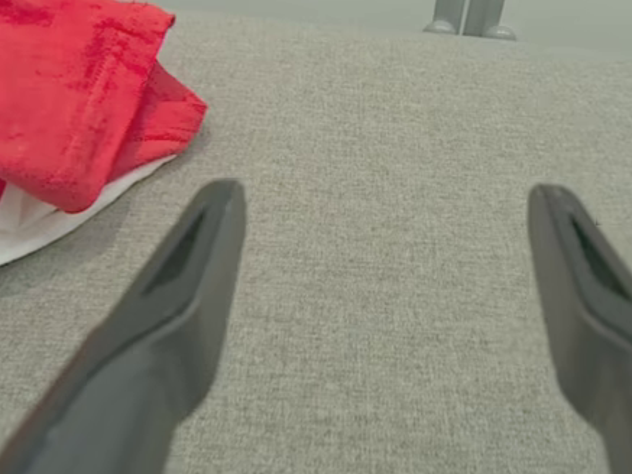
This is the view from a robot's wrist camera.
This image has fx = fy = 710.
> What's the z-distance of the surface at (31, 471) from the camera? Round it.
approximately 7 cm
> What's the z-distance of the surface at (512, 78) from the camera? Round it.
approximately 39 cm
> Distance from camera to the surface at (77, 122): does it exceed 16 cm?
yes
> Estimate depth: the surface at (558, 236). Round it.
approximately 9 cm
